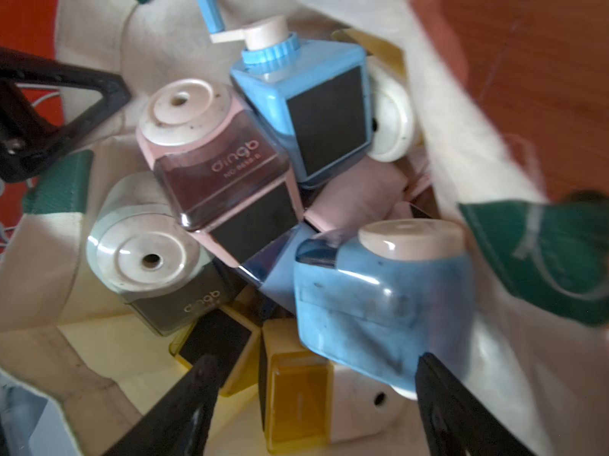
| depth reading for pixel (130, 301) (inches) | 6.1 |
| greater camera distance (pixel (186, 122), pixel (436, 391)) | pixel (186, 122) |
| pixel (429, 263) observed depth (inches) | 4.0 |
